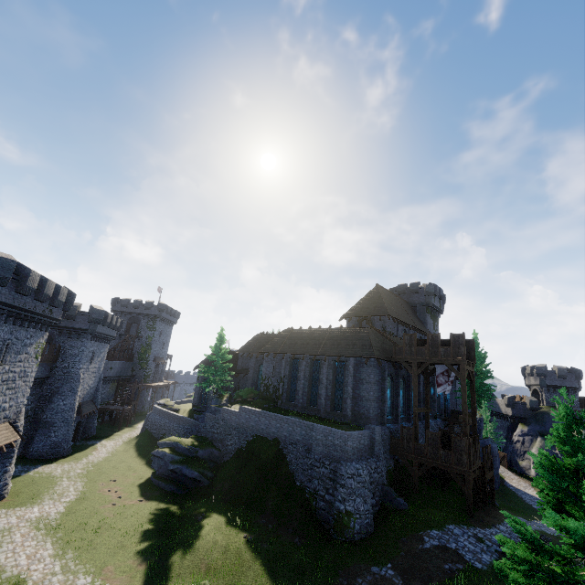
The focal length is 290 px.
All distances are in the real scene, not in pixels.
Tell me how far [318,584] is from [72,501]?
818 inches

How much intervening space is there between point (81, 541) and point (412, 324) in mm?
40126

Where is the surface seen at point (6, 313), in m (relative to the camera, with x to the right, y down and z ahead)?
(-20.32, 1.53, 20.81)

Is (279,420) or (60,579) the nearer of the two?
(60,579)

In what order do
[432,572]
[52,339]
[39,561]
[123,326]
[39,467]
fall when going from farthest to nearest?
[123,326] → [52,339] → [39,467] → [39,561] → [432,572]

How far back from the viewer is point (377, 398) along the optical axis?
2700 centimetres

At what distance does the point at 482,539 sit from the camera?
18266mm

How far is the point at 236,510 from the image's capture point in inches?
884

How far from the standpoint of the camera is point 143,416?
188ft

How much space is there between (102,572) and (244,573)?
7.91 metres

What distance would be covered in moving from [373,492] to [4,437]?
27901 millimetres

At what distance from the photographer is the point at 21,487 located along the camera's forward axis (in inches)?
986

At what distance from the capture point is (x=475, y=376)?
46.5 metres

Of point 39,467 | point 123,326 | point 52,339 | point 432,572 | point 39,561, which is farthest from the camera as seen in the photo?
point 123,326

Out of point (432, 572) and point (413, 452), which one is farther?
point (413, 452)

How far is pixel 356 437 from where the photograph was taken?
22188mm

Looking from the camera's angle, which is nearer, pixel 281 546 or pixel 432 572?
pixel 432 572

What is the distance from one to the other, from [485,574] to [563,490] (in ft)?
39.6

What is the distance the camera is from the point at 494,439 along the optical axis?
167 feet

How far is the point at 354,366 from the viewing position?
27.9 metres

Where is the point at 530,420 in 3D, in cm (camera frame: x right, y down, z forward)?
(4096, 2209, 5031)

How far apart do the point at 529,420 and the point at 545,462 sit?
56.1 meters

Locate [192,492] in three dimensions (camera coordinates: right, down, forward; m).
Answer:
(-9.28, 18.51, 27.11)
